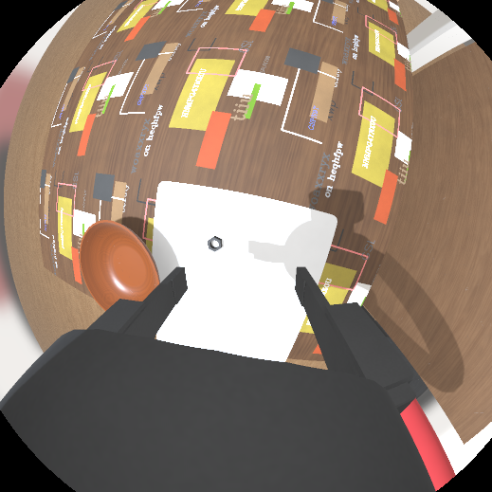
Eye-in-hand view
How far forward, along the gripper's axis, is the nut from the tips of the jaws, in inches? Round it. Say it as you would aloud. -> four inches
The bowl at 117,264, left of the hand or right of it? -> left
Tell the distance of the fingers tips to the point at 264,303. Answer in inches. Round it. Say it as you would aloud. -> six inches
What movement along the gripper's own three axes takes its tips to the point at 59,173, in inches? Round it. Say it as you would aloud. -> fourteen inches to the left, five inches up, five inches forward
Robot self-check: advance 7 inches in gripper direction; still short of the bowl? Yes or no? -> no
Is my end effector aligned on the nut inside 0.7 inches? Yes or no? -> no
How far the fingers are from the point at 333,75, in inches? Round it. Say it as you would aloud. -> eleven inches
